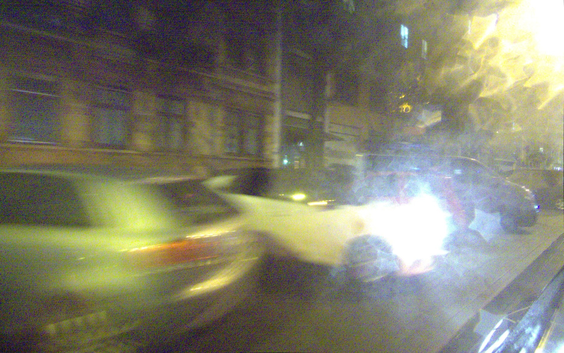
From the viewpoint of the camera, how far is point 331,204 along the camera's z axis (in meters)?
3.98

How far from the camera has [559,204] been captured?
13347 millimetres

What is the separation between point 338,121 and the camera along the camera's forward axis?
1765 centimetres

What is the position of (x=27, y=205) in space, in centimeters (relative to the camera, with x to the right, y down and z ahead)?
(-183, 23, 213)

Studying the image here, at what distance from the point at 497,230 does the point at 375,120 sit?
1366cm

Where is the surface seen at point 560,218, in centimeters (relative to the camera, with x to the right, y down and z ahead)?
(976, 150, 1006)

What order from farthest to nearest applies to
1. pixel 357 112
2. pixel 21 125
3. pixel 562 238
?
pixel 357 112
pixel 21 125
pixel 562 238

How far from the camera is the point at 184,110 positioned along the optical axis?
11.5 m

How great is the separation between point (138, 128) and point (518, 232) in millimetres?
11832

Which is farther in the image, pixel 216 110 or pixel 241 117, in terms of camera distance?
pixel 241 117

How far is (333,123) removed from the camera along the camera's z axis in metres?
17.6

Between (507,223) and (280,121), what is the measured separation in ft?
32.5

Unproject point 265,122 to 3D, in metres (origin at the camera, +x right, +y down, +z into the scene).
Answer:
(-0.61, -2.34, 14.11)

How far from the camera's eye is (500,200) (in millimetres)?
7569

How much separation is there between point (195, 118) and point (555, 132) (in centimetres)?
9279

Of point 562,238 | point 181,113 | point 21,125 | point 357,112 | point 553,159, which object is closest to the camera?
point 562,238

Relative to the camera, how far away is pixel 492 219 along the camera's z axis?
25.3ft

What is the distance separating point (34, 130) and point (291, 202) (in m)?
13.8

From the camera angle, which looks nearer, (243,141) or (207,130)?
(207,130)

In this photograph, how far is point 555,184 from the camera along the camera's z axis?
13.3m

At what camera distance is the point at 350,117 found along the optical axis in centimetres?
1841

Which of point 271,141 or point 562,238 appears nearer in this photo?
point 562,238

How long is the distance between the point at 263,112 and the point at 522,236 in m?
10.5
